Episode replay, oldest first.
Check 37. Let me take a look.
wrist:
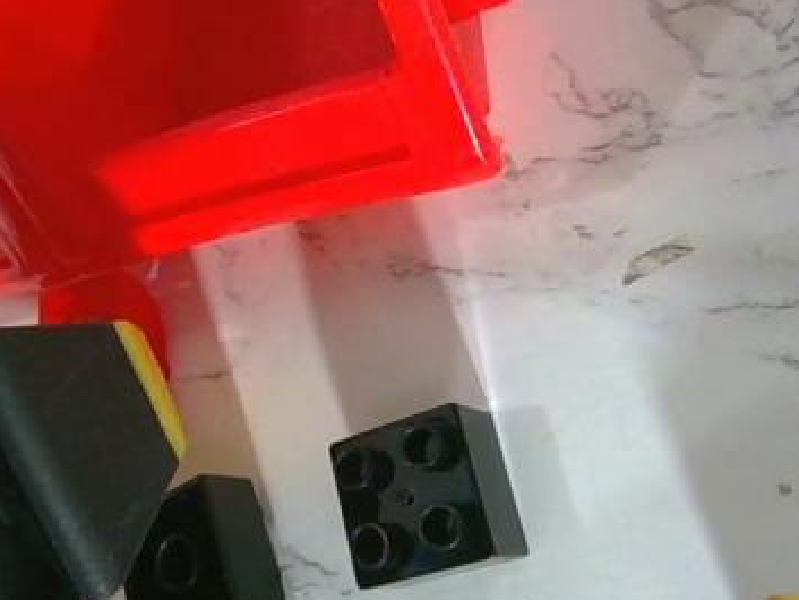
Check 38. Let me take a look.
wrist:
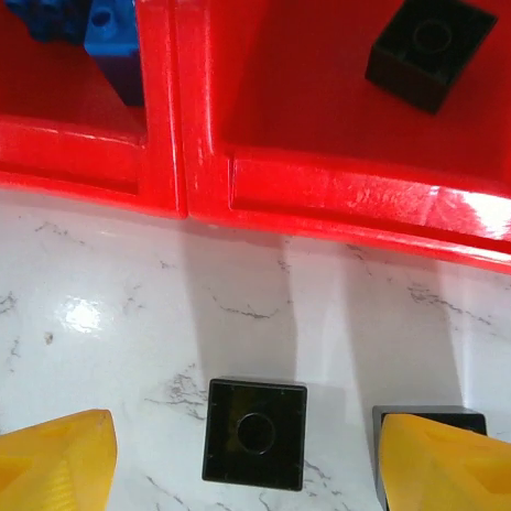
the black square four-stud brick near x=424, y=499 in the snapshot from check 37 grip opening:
0.035 meters
